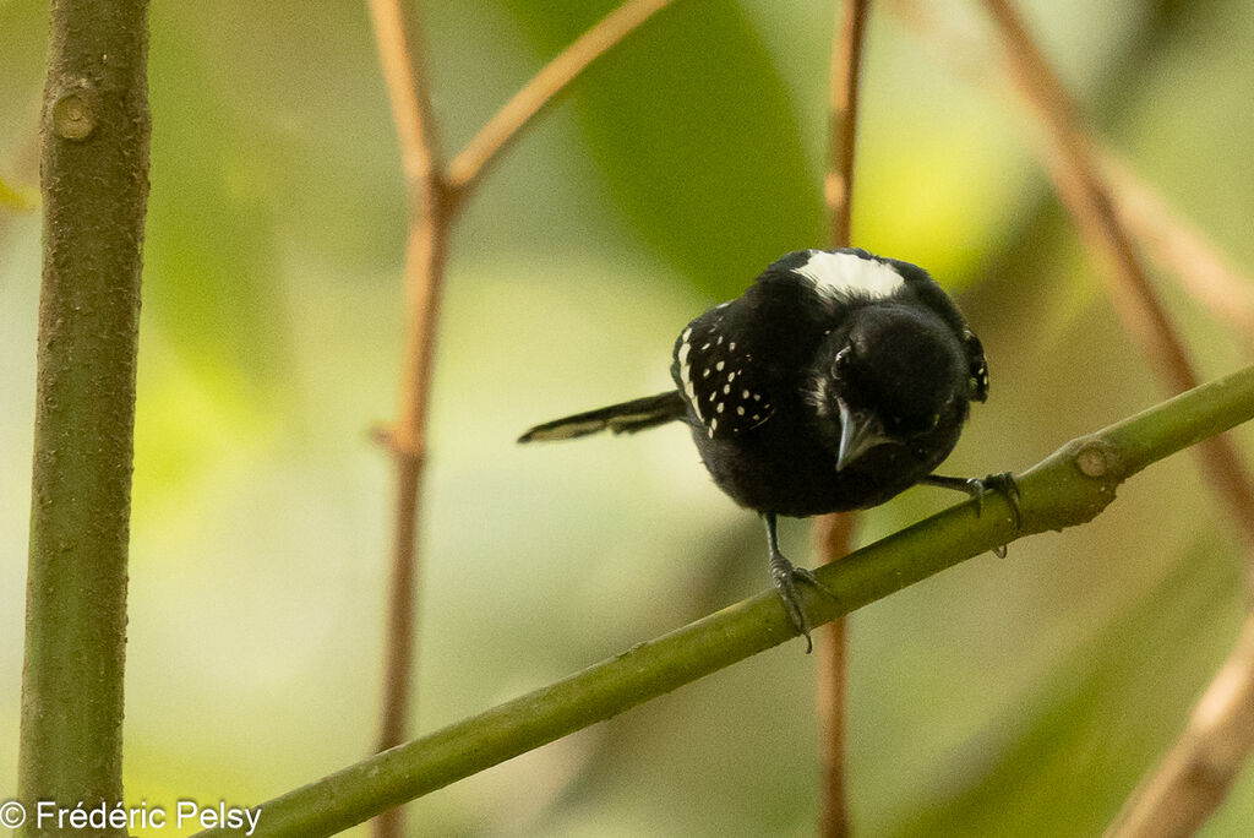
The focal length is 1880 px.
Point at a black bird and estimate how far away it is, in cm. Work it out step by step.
Pixel: (819, 391)
Endpoints: (518, 440), (981, 354)
Apparent span = √((981 - 518)² + (440 - 354)²) = 471 px
Physical span ≈ 7.6 cm
Distance from the camera = focal length × physical span / apparent span = 1880 × 7.6 / 471 = 30.3 cm
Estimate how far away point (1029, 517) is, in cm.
22.4
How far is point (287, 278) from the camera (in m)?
0.355
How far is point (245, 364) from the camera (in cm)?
34.8
